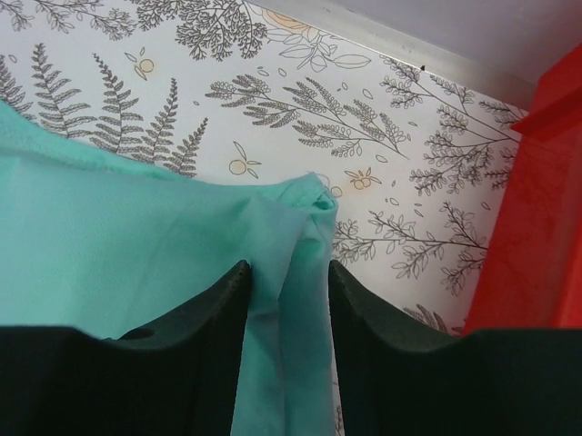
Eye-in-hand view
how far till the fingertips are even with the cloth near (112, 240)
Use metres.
0.012 metres
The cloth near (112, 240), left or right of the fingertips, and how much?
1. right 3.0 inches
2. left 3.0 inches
2
